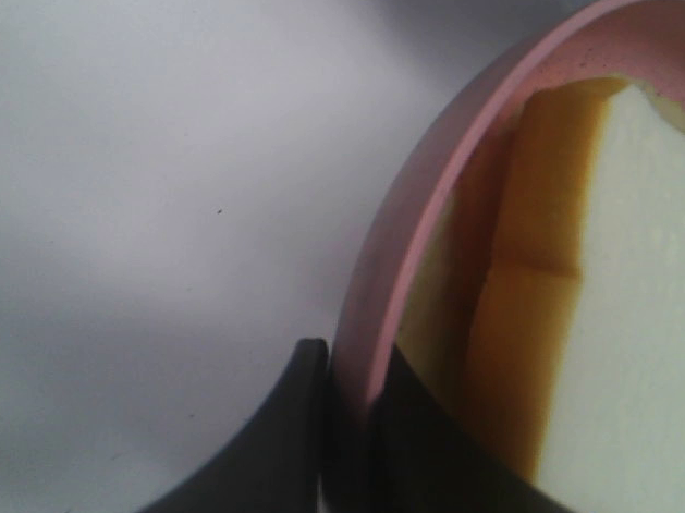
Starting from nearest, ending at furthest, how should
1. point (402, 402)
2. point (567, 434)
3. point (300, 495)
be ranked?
point (300, 495), point (402, 402), point (567, 434)

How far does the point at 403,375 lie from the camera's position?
0.324 feet

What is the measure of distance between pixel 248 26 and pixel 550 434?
182 mm

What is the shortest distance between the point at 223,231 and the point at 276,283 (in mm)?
36

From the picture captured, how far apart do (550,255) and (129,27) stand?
0.551 feet

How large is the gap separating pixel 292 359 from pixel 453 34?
0.208 meters

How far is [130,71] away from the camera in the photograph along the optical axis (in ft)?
0.656

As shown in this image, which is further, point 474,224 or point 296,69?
point 296,69

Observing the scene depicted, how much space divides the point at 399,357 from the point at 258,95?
0.154 m

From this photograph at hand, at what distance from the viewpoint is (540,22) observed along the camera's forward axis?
0.915 feet

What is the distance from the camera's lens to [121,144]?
8.10 inches

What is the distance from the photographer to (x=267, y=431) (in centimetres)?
8.1

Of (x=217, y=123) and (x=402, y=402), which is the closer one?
(x=402, y=402)

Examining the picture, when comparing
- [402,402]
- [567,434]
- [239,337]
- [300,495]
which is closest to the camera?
[300,495]

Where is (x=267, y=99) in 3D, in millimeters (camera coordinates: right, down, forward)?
(-31, -66, 226)

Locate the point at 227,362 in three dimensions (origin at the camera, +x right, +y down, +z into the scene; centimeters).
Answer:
(-5.3, 4.8, 25.3)

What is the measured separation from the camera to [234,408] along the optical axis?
261 millimetres

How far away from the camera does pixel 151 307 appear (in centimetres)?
22.9

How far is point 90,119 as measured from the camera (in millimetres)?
199

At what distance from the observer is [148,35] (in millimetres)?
200

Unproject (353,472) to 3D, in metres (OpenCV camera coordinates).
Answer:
(0.002, 0.035, 0.091)

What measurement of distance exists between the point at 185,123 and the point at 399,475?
179mm
